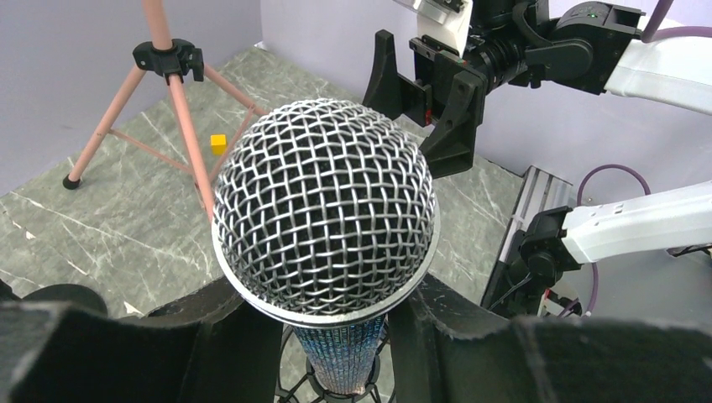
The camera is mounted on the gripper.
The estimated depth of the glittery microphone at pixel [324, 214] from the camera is 0.076 metres.
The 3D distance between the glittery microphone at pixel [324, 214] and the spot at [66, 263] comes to 0.588 metres.
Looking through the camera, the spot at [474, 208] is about 0.683 metres away.
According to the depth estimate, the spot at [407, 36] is 0.720 metres from the camera.
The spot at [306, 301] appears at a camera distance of 0.080 metres.
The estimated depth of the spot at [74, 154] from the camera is 0.611 metres.
